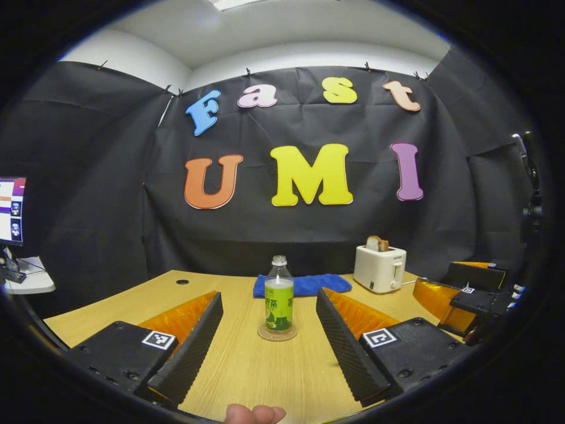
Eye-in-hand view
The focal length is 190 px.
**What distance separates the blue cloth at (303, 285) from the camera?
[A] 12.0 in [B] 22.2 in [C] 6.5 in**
B

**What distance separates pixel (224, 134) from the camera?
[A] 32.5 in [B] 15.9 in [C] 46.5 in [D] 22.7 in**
A

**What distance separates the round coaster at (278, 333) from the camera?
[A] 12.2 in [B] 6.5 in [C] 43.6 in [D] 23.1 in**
A

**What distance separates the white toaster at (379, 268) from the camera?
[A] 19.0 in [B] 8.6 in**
A

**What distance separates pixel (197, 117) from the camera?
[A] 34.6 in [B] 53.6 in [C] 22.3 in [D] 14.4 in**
A

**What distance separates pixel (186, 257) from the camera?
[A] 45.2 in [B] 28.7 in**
B

